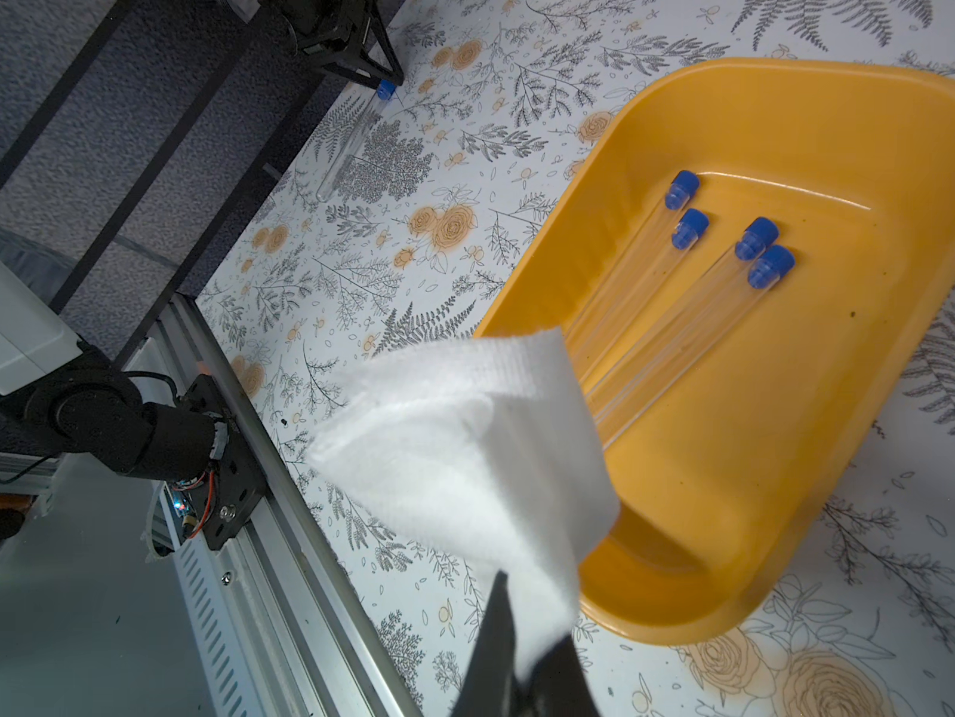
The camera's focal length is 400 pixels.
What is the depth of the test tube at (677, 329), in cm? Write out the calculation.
Real size ≈ 3.1 cm
Edge pixels: (663, 315), (702, 355)
Size in the image = √((702 − 663)² + (355 − 315)²) = 56 px
Distance = focal length × real size ÷ size in the image = 400 × 3.1 ÷ 56 = 22.1 cm
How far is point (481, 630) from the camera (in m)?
0.076
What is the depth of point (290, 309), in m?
0.435
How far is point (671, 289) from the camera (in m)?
0.247
